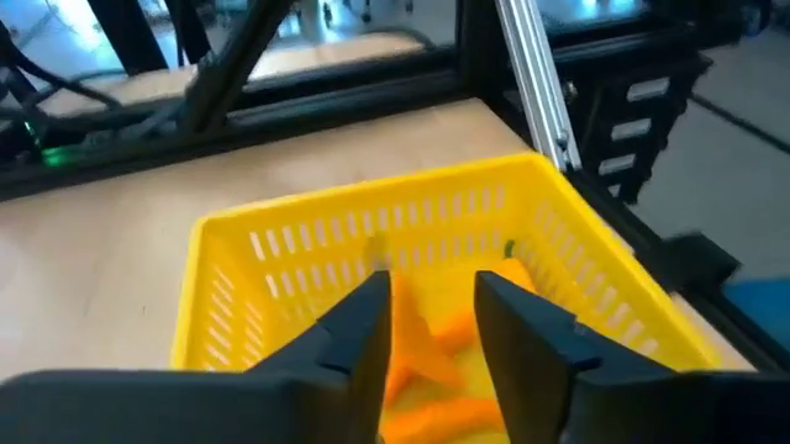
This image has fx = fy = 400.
Operator: Looking at the gripper, is the yellow basket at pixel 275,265 off to its left or its right? Return JSON.
Robot: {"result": "left"}
Operator: Move the end effector until it points at the orange pepper at pixel 446,419 — how far in each direction, sideways and vertical? Answer in inches. Return JSON. Use signs: + is right and up.
Robot: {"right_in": 0.3, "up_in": -2.3}
Operator: Approach-axis distance from fingertips to the orange pepper at pixel 446,419, please. Answer in inches. Return JSON.
Robot: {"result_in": 0.6}
Operator: How far in the gripper's pointing direction does the yellow basket lie beyond the fingertips? Answer in inches. Return JSON.
Robot: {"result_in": 2.6}
